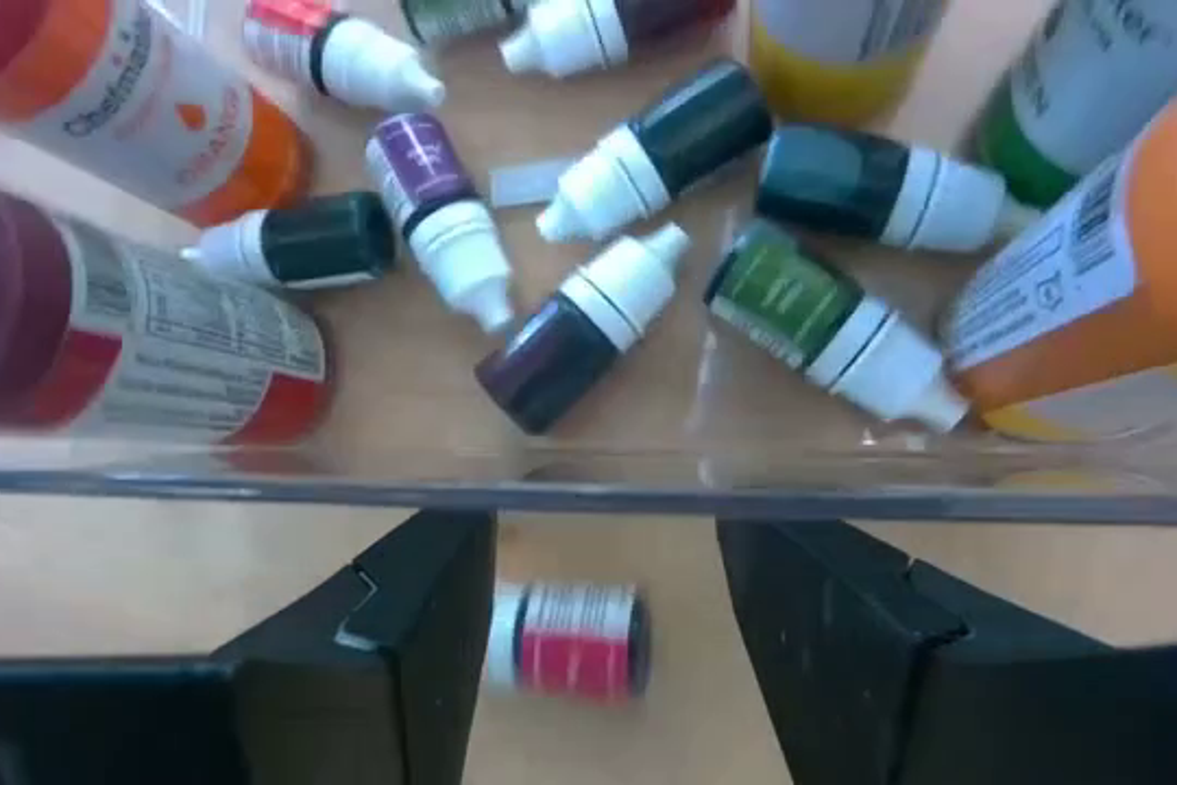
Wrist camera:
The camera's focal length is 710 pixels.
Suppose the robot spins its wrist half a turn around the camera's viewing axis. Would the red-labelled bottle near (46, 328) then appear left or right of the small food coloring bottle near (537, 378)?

Right.

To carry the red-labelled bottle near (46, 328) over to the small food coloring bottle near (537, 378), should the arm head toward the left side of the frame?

No.

